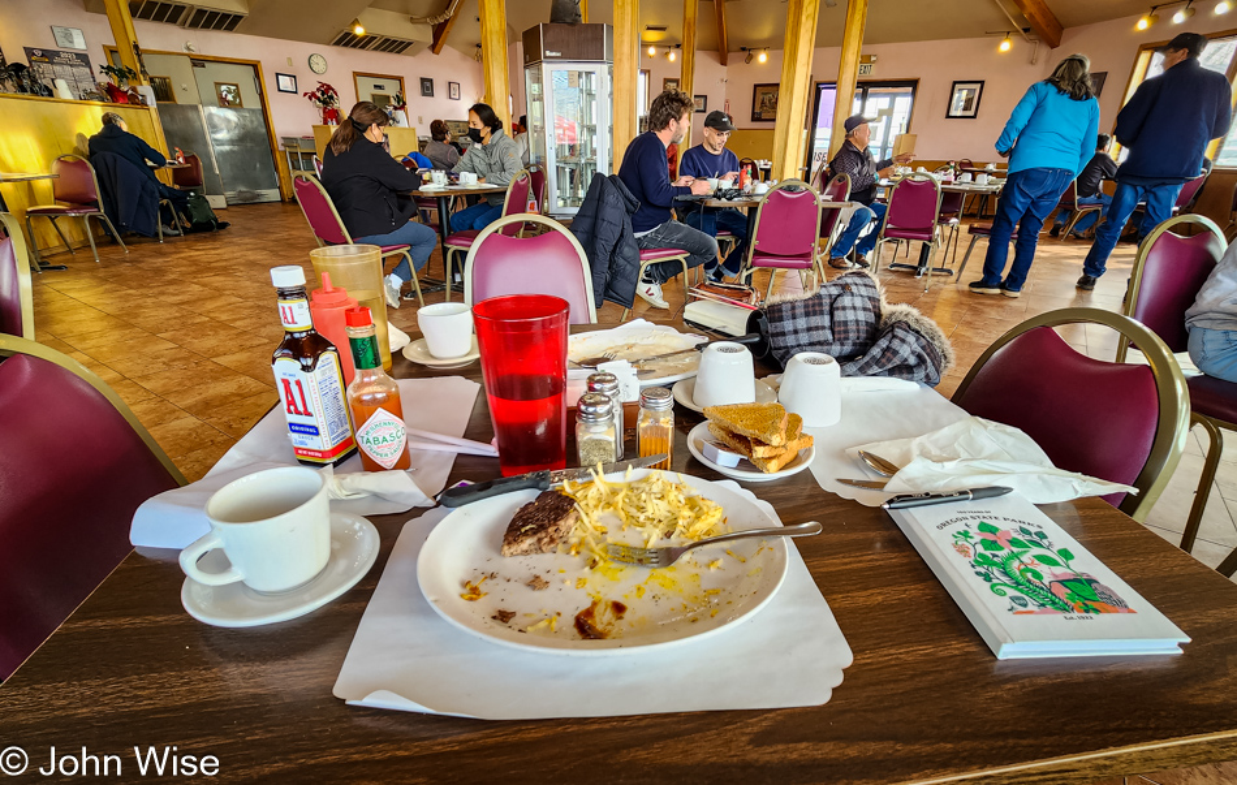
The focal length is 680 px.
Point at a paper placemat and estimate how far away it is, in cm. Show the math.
Location: (587, 685)
Edges: (345, 658), (849, 661)
Span in the image = sqrt((849 - 345)^2 + (661 - 658)^2) = 504 px
Real span: about 34.6 cm
Depth = focal length * real span / span in the image = 680 * 34.6 / 504 = 46.7 cm
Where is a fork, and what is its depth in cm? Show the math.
Location: (676, 552)
Edges: (611, 557), (822, 526)
Span in the image = sqrt((822 - 611)^2 + (557 - 526)^2) = 213 px
Real span: about 17.5 cm
Depth = focal length * real span / span in the image = 680 * 17.5 / 213 = 55.9 cm
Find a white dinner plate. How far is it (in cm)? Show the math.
Location: (607, 585)
Edges: (419, 582), (784, 577)
Span in the image = sqrt((784 - 419)^2 + (582 - 577)^2) = 365 px
Real span: about 28.6 cm
Depth = focal length * real span / span in the image = 680 * 28.6 / 365 = 53.3 cm
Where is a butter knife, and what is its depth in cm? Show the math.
Location: (535, 482)
Edges: (439, 500), (668, 456)
Span in the image = sqrt((668 - 439)^2 + (500 - 456)^2) = 233 px
Real span: about 21.1 cm
Depth = focal length * real span / span in the image = 680 * 21.1 / 233 = 61.6 cm
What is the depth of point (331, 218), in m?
2.94
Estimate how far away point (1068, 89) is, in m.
3.41
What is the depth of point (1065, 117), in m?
3.49
